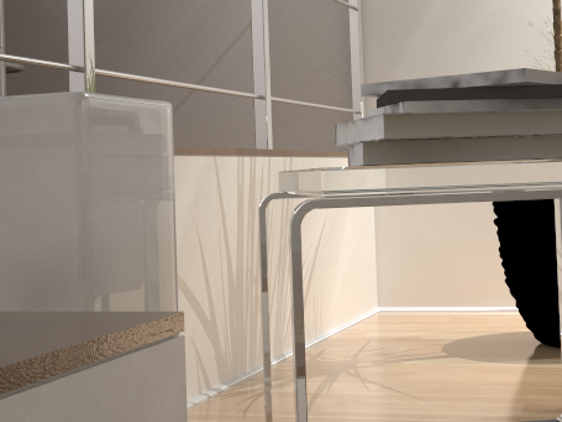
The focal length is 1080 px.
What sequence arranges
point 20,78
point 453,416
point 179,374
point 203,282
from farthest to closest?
point 20,78 > point 203,282 > point 453,416 > point 179,374

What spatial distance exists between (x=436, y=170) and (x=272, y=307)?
1294mm

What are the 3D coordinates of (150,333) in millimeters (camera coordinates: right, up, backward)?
(-85, -79, -725)

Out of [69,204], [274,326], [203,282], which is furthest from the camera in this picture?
[274,326]

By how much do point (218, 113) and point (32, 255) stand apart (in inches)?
88.7

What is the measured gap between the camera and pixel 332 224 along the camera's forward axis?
8.97 ft

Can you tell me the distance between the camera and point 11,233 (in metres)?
1.03

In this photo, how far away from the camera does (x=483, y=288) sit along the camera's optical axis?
3.00m

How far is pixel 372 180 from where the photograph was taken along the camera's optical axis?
1.06 m

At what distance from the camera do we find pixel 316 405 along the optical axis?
188cm

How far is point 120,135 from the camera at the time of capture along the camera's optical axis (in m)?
1.07

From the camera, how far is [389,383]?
6.71ft

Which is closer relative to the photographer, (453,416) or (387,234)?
(453,416)

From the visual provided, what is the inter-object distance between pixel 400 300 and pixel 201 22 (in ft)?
3.35

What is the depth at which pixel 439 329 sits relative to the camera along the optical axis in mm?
2686

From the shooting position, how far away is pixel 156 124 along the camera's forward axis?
1.14m

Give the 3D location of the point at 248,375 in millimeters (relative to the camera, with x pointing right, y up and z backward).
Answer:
(-61, -321, -2173)

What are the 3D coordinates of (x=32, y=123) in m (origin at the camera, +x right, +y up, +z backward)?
(-0.23, 0.08, -1.02)

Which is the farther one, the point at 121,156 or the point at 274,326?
the point at 274,326

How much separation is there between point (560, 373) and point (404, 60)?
1.25 metres

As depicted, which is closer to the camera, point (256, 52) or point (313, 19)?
point (256, 52)

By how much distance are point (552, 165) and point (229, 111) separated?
222cm

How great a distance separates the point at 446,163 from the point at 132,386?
0.47 metres
